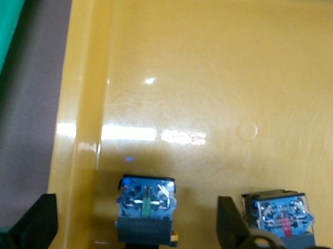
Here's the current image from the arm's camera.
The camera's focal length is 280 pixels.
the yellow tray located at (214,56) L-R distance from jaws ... Right by 55mm
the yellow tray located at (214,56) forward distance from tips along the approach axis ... 66mm
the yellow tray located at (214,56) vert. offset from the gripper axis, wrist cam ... Up by 87mm
